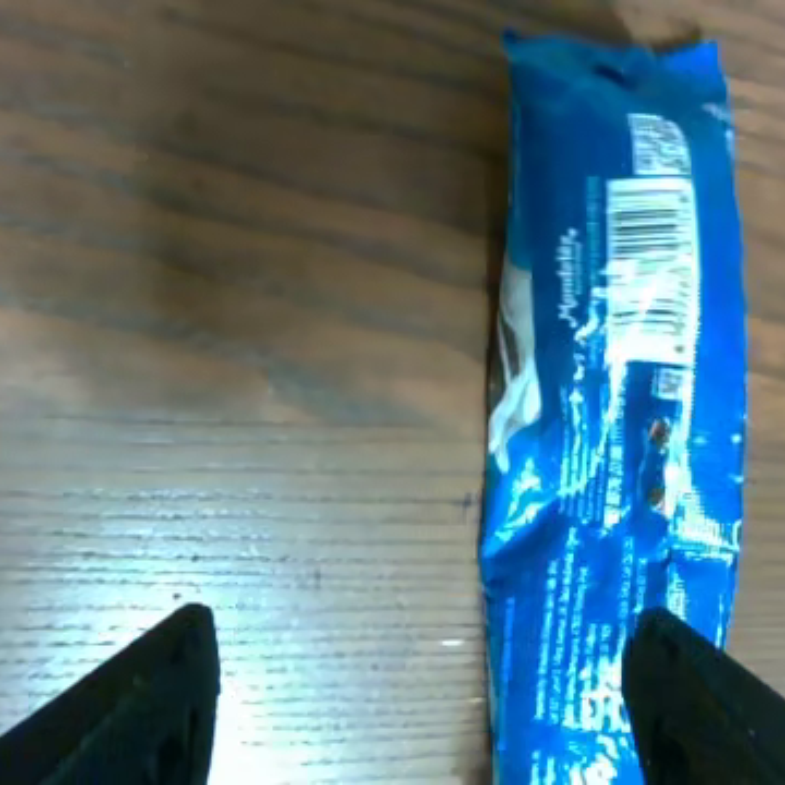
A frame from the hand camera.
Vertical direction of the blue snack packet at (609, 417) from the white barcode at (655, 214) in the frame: down
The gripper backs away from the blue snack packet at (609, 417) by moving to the left.
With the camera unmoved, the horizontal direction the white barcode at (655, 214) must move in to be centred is left.
